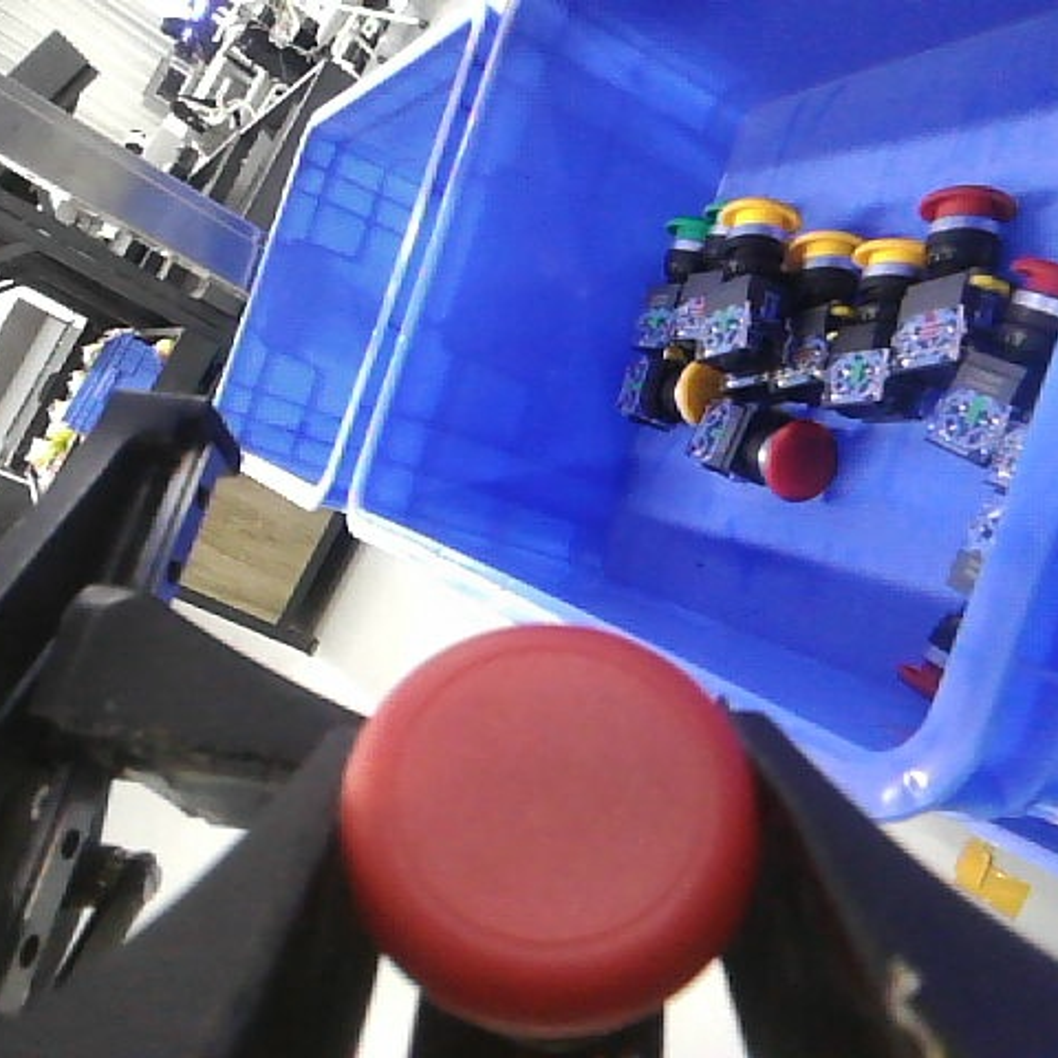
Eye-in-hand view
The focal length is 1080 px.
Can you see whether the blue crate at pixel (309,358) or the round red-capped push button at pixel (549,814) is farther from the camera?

Farther: the blue crate

